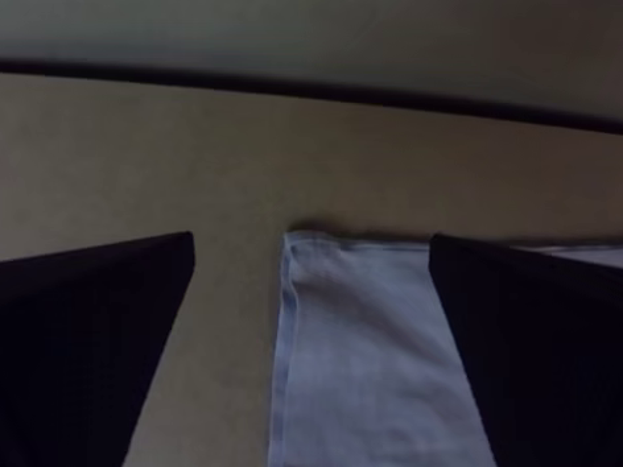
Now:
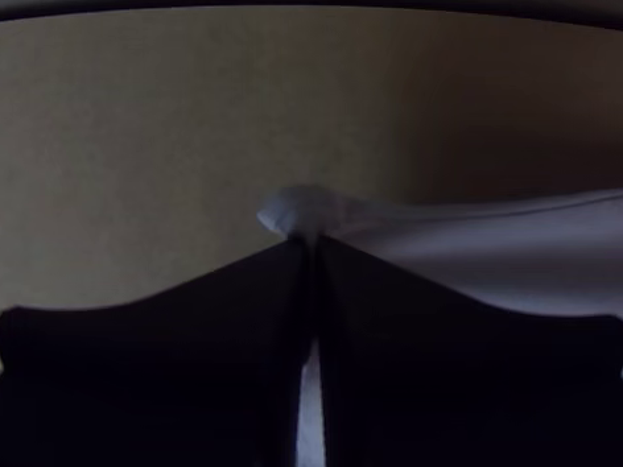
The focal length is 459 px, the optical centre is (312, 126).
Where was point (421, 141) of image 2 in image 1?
[370, 214]
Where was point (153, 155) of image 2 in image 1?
[151, 210]
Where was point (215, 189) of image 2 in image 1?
[202, 242]
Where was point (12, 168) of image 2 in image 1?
[23, 208]
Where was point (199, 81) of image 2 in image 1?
[193, 152]
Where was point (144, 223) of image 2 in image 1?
hidden
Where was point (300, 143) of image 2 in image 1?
[273, 210]
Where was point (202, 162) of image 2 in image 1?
[192, 220]
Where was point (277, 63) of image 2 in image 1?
[258, 144]
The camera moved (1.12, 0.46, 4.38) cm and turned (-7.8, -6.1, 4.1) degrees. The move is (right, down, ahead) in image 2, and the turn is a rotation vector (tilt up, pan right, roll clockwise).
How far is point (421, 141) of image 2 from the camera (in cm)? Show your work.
Match in image 1: (370, 214)
Lens distortion: small
Corrected for the turn = (370, 214) rotated by (7.8, 6.1, -4.1) degrees = (423, 145)
Parallax in y = 145 - 141 = 4 px, too small to triangulate
Depth ~ 18.1 cm
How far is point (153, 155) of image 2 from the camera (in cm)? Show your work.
Match in image 1: (151, 210)
Lens distortion: too large to triangulate
Depth ~ 17.6 cm
